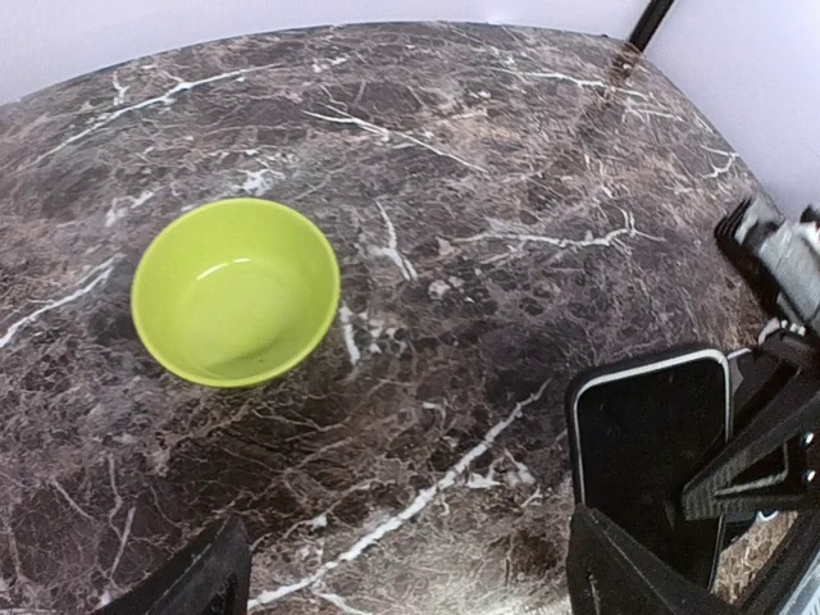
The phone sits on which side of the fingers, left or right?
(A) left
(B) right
(B)
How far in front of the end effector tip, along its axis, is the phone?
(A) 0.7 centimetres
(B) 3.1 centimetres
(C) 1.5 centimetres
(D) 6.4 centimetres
(D)
